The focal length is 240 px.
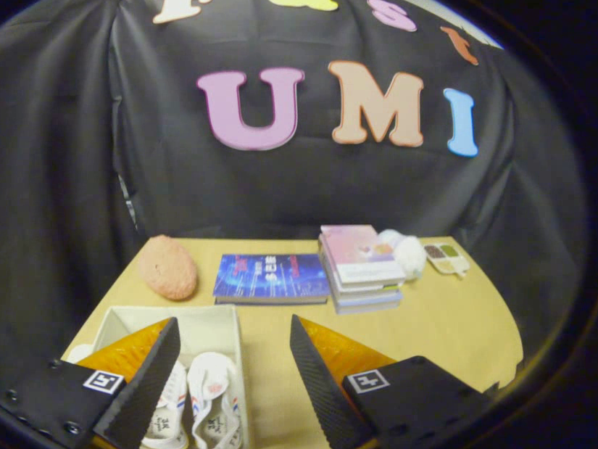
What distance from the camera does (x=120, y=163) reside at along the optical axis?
2.059 feet

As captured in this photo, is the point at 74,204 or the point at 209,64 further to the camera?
the point at 209,64

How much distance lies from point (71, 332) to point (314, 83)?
4.005 ft

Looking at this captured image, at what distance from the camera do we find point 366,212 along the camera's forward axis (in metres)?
0.84

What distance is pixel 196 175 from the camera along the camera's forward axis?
0.72 metres

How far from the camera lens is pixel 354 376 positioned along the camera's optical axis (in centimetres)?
7.0

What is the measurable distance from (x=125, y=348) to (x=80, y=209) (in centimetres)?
73.3

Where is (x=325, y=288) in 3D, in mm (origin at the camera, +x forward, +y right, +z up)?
(515, 65, -161)

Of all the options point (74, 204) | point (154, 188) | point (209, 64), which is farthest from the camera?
point (154, 188)

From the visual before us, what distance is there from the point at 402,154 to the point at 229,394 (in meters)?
0.87

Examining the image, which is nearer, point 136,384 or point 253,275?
point 136,384

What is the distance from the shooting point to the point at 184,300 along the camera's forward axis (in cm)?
47.5

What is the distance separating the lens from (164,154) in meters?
0.67

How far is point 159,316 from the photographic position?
0.903 ft

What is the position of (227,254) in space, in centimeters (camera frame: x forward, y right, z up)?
(60.8, -18.9, -9.3)

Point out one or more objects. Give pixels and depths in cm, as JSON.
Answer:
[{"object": "small palette-like tray", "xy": [445, 257], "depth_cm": 68.6}, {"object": "blue book", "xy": [271, 278], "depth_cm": 53.3}, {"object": "open white storage box", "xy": [203, 322], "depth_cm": 29.5}]

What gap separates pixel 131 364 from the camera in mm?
64

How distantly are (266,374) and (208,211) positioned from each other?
63.9 centimetres
